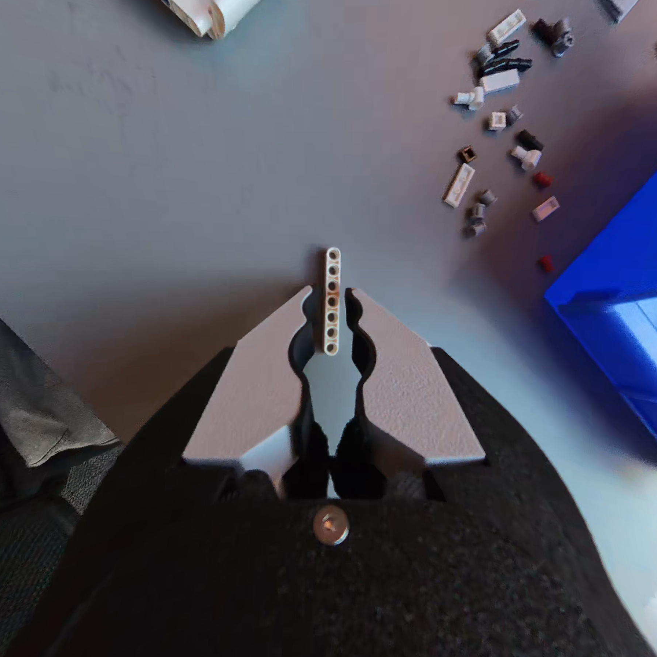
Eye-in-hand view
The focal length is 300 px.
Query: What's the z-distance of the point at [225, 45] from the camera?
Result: 14.3 centimetres.
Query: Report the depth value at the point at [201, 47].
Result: 14.1 centimetres.
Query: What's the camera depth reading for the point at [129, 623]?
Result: 4.2 centimetres.
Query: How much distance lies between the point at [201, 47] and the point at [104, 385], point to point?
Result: 16.9 centimetres.
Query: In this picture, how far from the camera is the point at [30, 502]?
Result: 19.0 centimetres.
